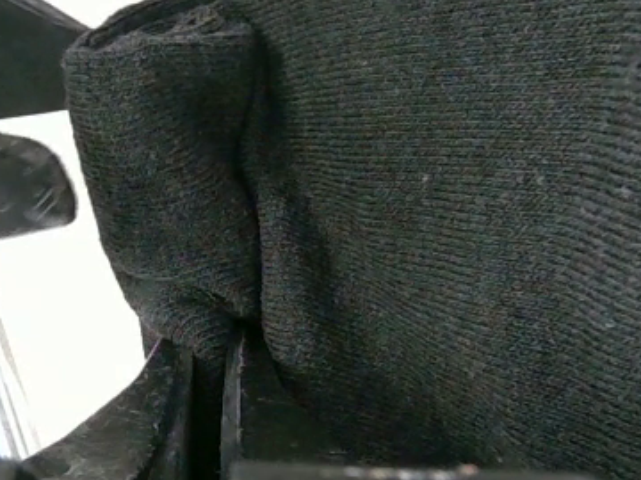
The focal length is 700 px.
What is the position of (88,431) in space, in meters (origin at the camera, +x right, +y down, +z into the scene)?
(-0.029, 0.024, 0.084)

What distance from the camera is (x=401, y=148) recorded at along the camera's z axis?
107 millimetres

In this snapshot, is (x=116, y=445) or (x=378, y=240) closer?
(x=116, y=445)

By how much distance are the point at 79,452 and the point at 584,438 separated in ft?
0.207

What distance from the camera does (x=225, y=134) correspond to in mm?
121

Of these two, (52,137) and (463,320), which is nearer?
(463,320)

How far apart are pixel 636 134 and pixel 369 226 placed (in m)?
0.042

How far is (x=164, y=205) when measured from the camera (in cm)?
11.8

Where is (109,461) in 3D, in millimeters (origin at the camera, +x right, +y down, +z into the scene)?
(-23, 24, 73)

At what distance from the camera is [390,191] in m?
0.110

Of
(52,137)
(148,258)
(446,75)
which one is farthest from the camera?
(52,137)

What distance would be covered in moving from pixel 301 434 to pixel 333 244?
0.041 metres

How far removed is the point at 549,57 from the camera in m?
0.090

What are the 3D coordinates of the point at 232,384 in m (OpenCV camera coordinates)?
(-0.013, 0.022, 0.103)

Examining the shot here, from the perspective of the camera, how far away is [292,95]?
119 mm

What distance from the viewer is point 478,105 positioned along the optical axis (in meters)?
0.098

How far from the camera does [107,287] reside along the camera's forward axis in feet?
0.716

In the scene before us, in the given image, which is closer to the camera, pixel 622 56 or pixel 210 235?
pixel 622 56

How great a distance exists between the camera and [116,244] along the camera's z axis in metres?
0.120

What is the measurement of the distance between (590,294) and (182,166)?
0.065 meters

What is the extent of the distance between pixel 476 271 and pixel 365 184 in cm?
2.3

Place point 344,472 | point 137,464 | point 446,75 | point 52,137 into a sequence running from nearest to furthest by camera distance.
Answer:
point 344,472 < point 137,464 < point 446,75 < point 52,137

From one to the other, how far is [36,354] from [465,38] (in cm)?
24.6
